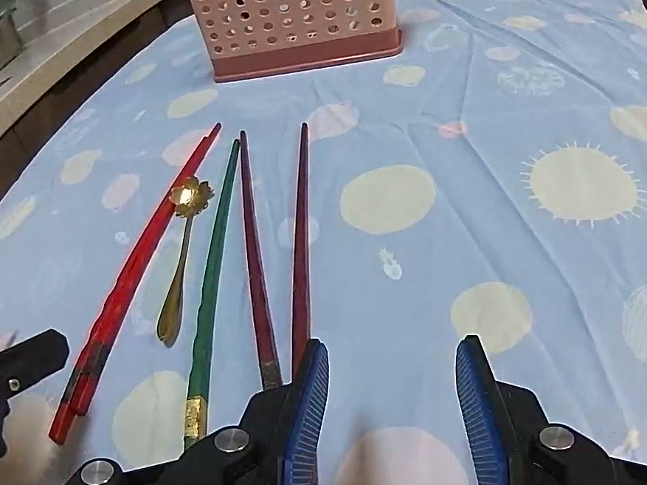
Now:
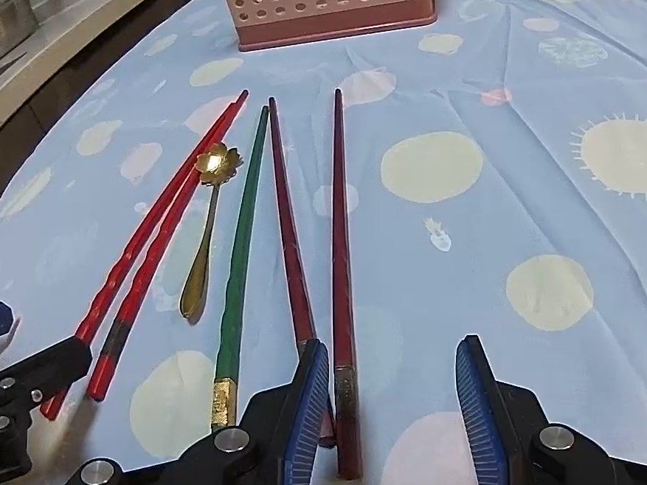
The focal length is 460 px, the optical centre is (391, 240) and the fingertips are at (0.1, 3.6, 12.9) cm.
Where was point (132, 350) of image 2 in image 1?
[112, 369]
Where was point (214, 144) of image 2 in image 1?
[187, 177]
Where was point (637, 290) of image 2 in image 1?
[576, 314]
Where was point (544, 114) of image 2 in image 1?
[497, 144]
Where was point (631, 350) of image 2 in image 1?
[567, 370]
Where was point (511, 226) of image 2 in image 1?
[459, 256]
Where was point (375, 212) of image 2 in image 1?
[334, 243]
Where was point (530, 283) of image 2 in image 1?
[473, 309]
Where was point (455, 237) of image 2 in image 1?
[406, 266]
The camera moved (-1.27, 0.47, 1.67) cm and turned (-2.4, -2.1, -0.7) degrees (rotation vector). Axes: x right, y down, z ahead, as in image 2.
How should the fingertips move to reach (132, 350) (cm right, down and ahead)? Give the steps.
In image 1: (112, 369)
Lens distortion: too large to triangulate
Depth by eye ≈ 17.8 cm
Right of the camera ≈ -11.6 cm
Down from the camera ≈ 4.9 cm
Offset = (right, down, depth) − fingertips = (-11.6, 4.9, 17.8) − (0.1, 3.6, 12.9) = (-11.7, 1.3, 4.9) cm
Would closing now pinch that exact spot? no
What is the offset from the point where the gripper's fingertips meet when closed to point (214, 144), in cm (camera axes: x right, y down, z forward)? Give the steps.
In image 1: (187, 177)
Lens distortion: too large to triangulate
Depth by eye ≈ 25.6 cm
Right of the camera ≈ -10.6 cm
Down from the camera ≈ -5.8 cm
Offset = (right, down, depth) − fingertips = (-10.6, -5.8, 25.6) − (0.1, 3.6, 12.9) = (-10.7, -9.4, 12.7) cm
Would closing now pinch that exact spot? no
